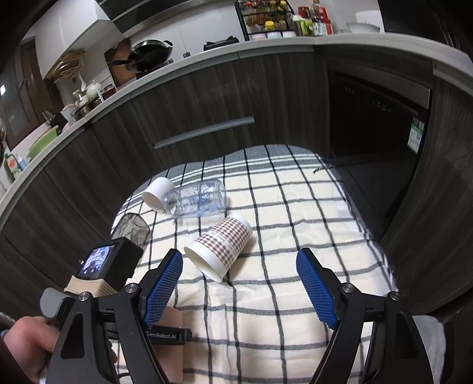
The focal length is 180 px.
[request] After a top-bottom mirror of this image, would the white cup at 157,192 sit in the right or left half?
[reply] Left.
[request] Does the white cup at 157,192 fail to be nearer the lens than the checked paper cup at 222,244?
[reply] Yes.
